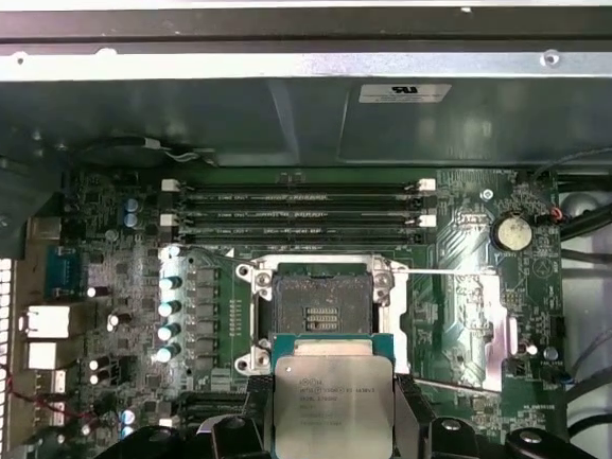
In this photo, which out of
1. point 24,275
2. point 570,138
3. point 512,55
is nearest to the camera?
point 512,55

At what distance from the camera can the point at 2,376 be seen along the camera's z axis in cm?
21.4

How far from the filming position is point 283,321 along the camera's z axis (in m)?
0.247

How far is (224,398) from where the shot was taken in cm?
24.7

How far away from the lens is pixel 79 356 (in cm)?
24.7

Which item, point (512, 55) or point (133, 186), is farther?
point (133, 186)

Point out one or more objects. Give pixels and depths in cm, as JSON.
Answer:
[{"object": "memory sticks", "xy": [301, 206], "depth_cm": 25.3}, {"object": "coin-cell battery", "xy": [513, 232], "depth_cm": 24.5}, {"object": "cpu socket", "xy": [315, 313], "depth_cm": 24.7}, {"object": "cpu cover", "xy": [490, 319], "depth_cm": 20.6}, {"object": "motherboard", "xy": [109, 286], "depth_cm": 25.5}]

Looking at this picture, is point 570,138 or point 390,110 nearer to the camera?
point 390,110

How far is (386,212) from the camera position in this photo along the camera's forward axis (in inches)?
9.86

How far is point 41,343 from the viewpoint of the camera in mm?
226

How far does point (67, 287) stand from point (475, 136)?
0.241 metres

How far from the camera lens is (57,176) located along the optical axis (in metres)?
0.214

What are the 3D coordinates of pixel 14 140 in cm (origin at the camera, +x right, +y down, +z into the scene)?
(-12.4, -3.8, 17.7)

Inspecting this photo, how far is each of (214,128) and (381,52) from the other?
0.102 meters

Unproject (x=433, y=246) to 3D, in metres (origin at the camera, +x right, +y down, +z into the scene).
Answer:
(0.076, 0.010, 0.251)

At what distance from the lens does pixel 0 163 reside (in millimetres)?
175

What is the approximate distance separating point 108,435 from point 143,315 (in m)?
0.073

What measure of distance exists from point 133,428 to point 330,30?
23.8cm
